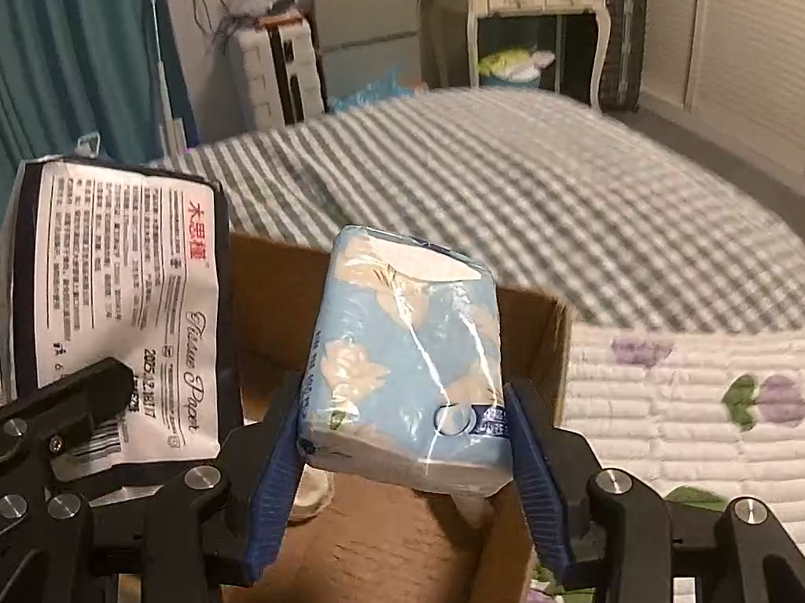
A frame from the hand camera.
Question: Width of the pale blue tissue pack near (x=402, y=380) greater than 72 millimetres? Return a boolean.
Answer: false

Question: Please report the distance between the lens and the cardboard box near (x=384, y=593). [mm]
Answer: 204 millimetres

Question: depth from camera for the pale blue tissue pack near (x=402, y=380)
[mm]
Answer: 108 millimetres

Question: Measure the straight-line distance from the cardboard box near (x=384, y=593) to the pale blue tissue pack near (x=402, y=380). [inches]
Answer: 6.8 inches

